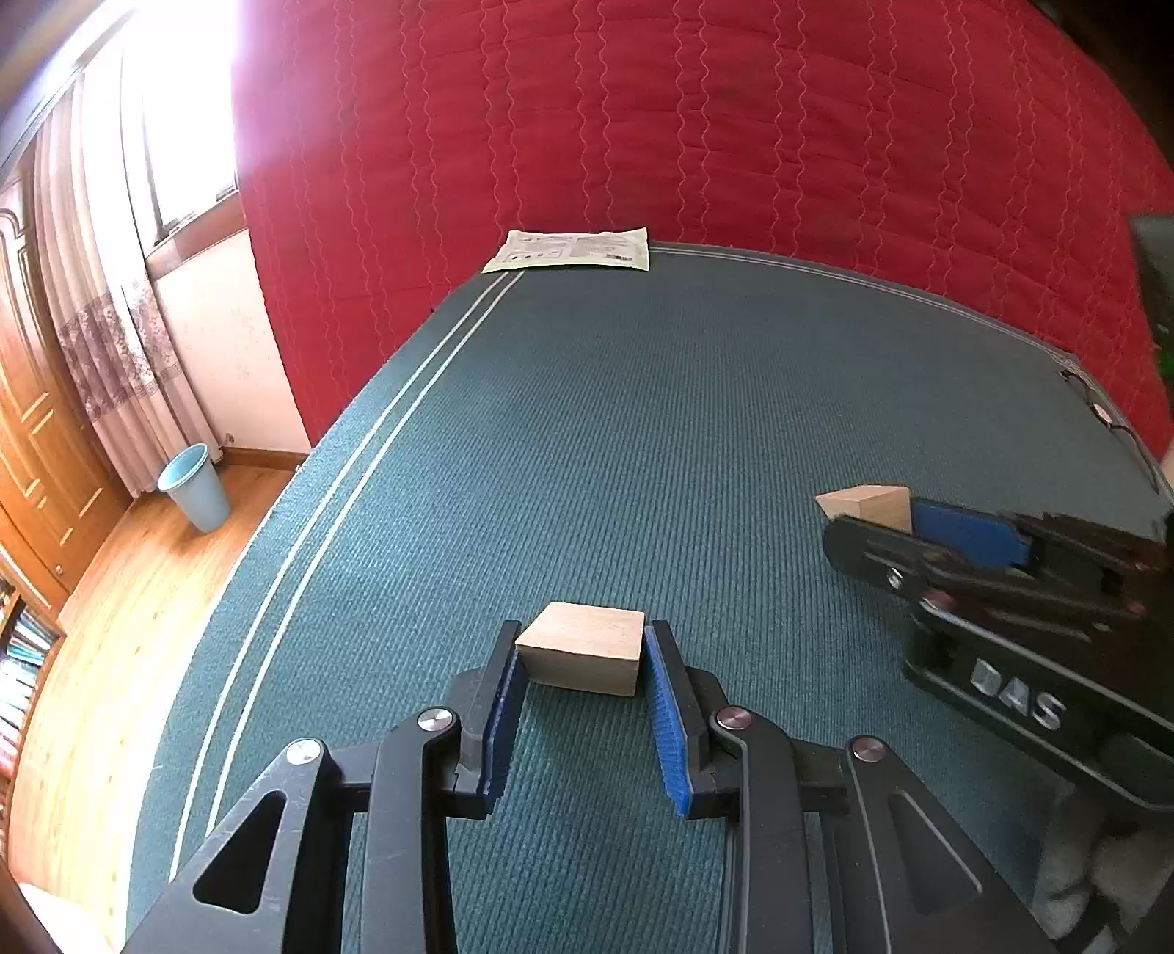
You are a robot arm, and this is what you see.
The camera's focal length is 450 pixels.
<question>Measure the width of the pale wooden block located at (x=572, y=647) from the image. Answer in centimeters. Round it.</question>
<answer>3</answer>
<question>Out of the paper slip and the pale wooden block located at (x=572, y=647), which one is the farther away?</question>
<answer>paper slip</answer>
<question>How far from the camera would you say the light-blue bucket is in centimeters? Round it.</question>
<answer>109</answer>
